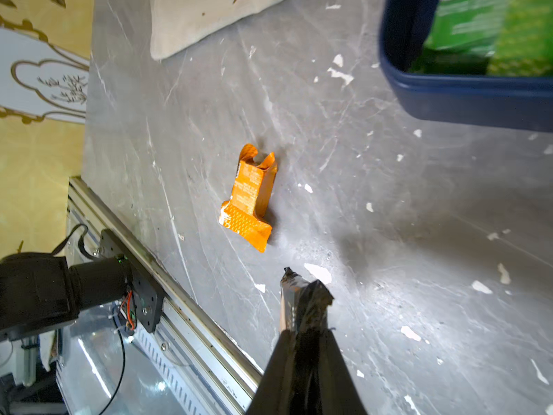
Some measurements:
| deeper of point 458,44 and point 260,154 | point 260,154 |
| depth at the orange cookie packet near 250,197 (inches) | 8.4 |
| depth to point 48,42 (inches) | 18.4 |
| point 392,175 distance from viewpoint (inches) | 6.2 |
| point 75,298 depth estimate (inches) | 13.2 |
